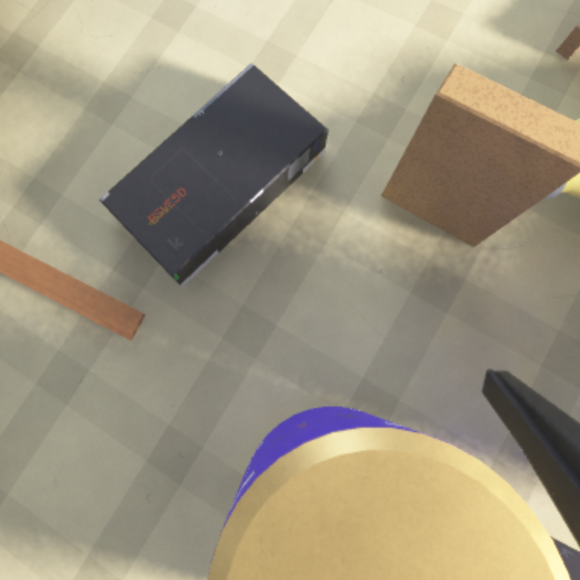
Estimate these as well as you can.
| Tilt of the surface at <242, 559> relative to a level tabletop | 1 deg |
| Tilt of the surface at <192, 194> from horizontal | 0 deg |
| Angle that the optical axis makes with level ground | 80 deg |
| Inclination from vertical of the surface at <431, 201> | 0 deg |
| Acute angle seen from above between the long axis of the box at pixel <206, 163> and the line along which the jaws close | 42 deg |
